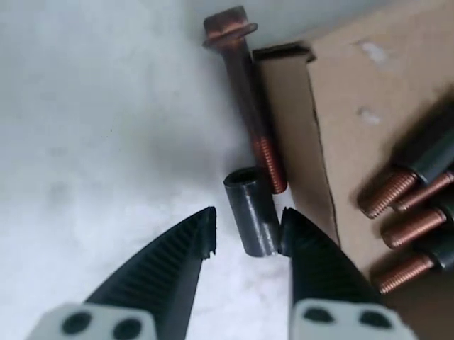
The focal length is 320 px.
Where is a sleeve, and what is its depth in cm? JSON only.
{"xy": [255, 213], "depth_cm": 12.7}
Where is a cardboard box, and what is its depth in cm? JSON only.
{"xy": [369, 86], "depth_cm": 14.1}
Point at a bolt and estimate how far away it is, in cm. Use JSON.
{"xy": [244, 93], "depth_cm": 12.1}
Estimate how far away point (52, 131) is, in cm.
11.4
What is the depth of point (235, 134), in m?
0.133
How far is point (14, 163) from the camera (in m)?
0.113
